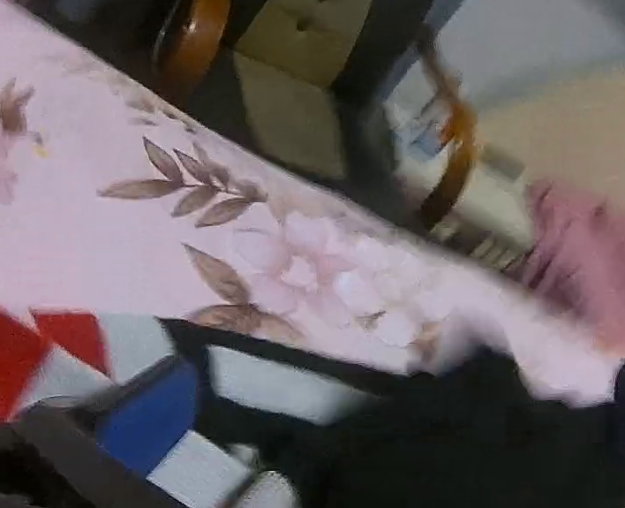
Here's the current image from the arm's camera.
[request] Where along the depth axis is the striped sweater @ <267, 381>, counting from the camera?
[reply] 21.6 centimeters
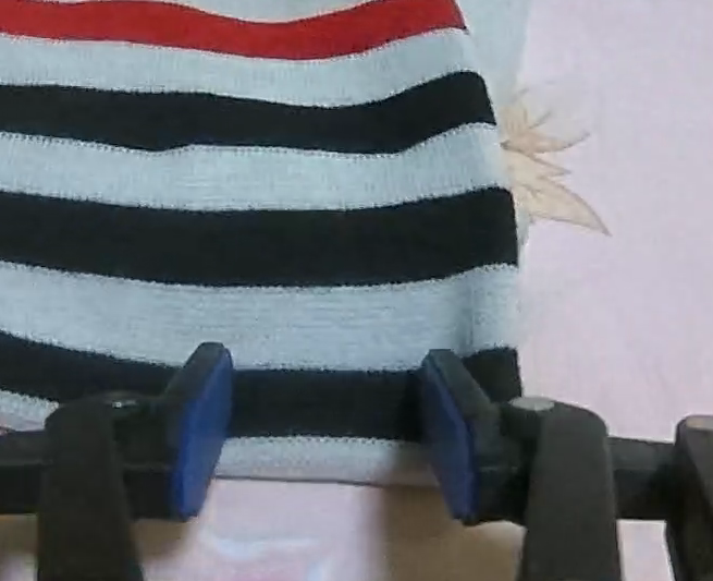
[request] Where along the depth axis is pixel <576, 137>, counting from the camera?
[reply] 22.0 centimeters
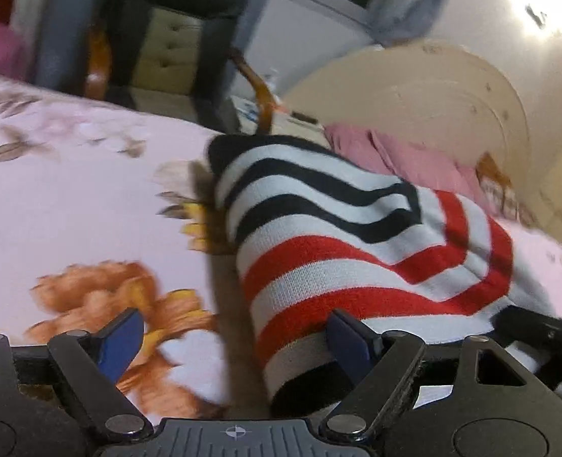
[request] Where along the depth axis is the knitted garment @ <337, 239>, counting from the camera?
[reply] 20.0 centimeters
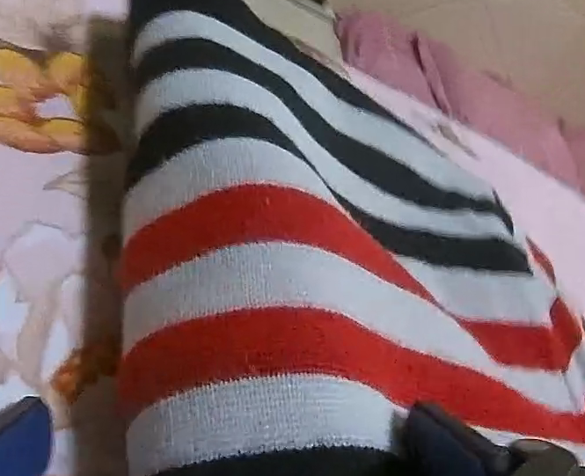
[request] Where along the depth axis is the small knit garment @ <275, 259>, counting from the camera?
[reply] 15.4 centimeters
